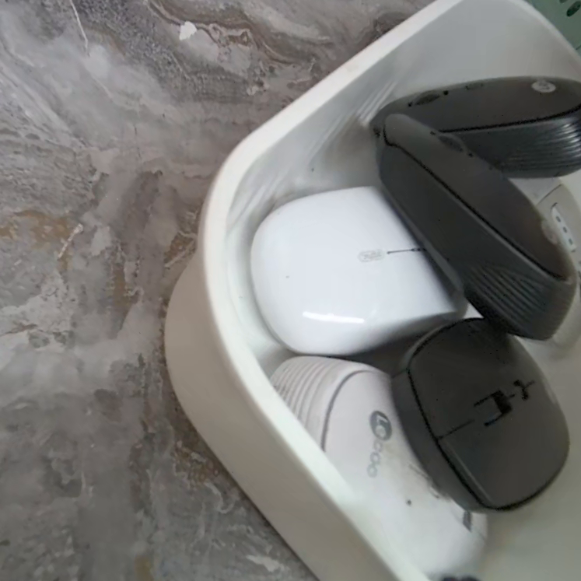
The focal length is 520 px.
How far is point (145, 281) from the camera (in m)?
0.181
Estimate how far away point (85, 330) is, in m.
0.167
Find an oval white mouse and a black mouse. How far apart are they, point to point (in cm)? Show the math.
Oval white mouse: at (348, 284), depth ~ 17.9 cm
Black mouse: at (473, 397), depth ~ 16.3 cm
Gap in the image plane ~ 4.8 cm
Depth gap = 17.9 - 16.3 = 1.6 cm
Straight-line distance = sqrt(gap in the image plane**2 + depth gap**2) = sqrt(4.8**2 + 1.6**2) = 5.1 cm
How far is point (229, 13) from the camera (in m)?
0.246
